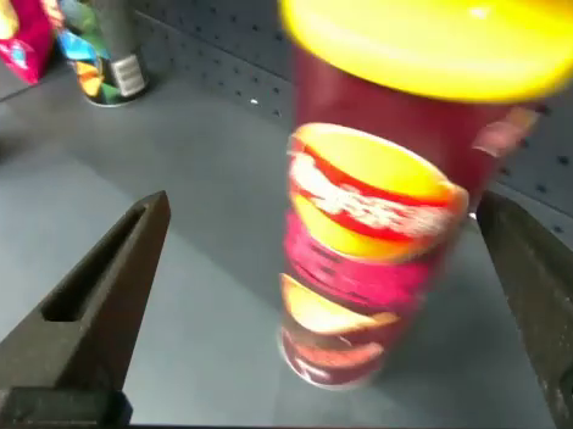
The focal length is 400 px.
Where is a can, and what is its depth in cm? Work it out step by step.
Location: (92, 22)
Edges: (65, 57), (136, 39)
Span in pixels = √((136 - 65)² + (57 - 39)²) = 73 px
True span ≈ 6.4 cm
Depth = focal length · true span / span in pixels = 400 · 6.4 / 73 = 35.1 cm
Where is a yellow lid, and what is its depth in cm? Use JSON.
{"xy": [477, 50], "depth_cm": 7.4}
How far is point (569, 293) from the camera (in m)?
0.082
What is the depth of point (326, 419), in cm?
22.5
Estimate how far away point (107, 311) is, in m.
0.084
